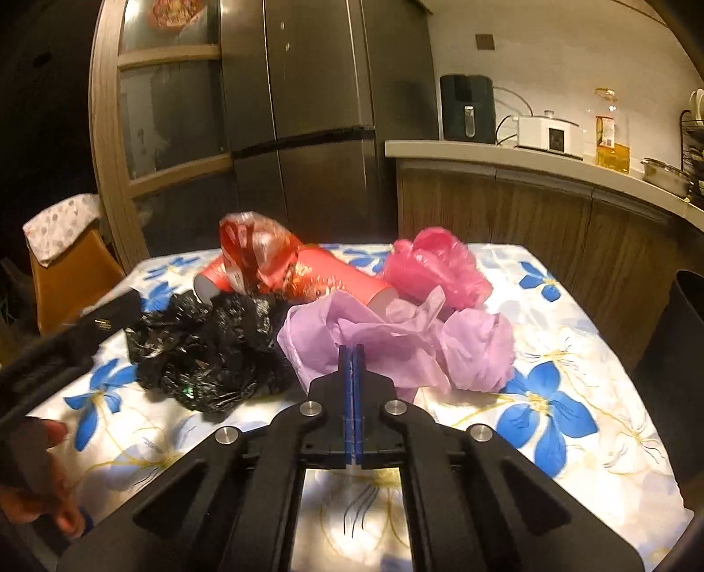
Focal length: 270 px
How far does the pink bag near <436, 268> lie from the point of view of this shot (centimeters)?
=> 19.3 cm
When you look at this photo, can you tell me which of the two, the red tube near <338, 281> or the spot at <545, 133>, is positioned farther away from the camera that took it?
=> The spot at <545, 133>
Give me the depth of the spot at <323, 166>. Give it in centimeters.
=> 79.1 cm
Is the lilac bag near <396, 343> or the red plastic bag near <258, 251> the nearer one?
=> The lilac bag
